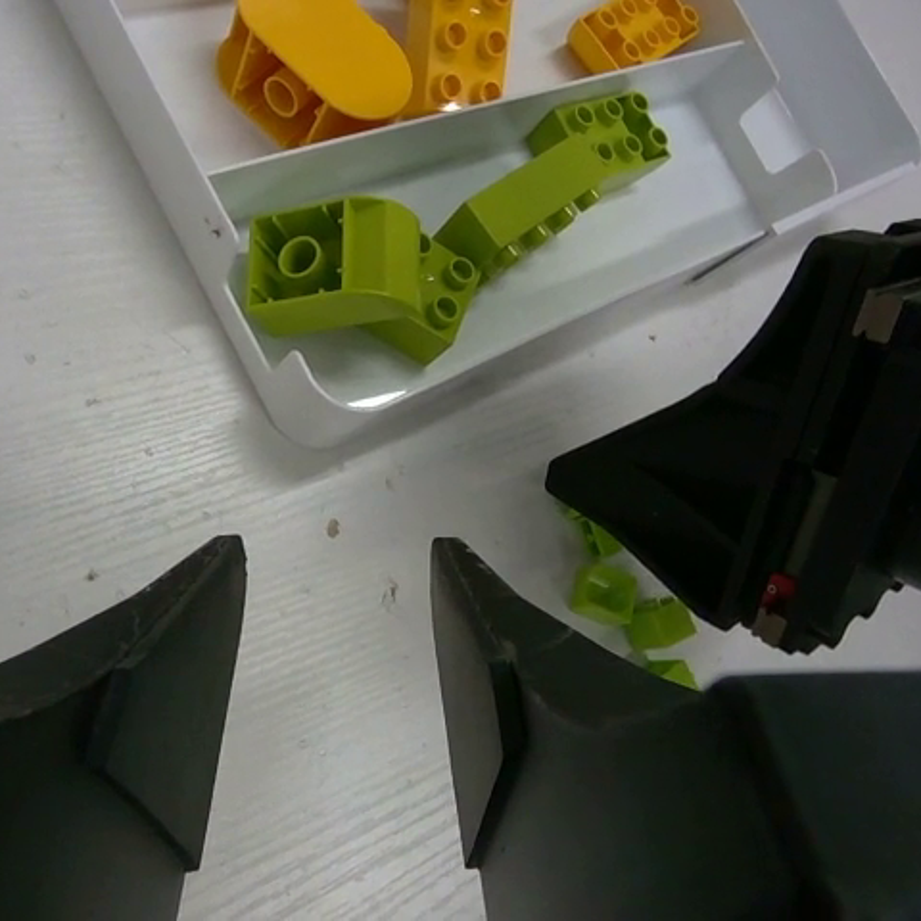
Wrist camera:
* **fingertip plane to the green brick at (664, 622) (inches):** 1.4
* **fingertip plane to the tray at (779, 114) (inches):** 11.7
* **the green brick at (664, 622) side relative to gripper (left/right):** right
* **the tray horizontal side vs hand:** right
